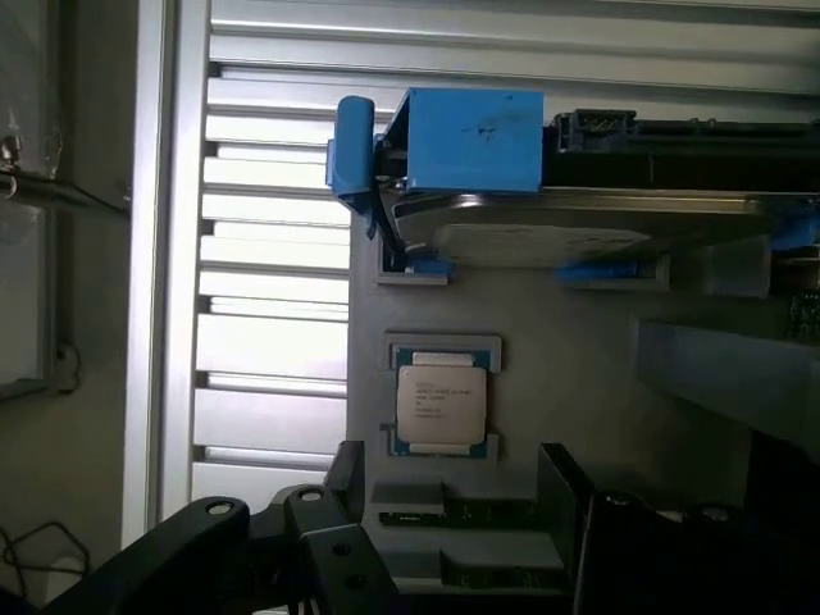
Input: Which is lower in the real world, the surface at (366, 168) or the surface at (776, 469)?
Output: surface at (776, 469)
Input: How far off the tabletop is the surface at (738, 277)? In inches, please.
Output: 0.9
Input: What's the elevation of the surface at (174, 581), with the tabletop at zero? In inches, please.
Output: 7.1
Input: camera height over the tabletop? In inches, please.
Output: 10.1
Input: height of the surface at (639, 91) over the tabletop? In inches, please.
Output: 0.0
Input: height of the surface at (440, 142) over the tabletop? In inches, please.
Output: 6.2
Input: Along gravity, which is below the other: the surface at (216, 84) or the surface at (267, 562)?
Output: surface at (216, 84)
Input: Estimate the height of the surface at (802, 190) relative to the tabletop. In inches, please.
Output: 5.9
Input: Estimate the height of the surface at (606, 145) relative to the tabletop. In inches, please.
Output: 6.0
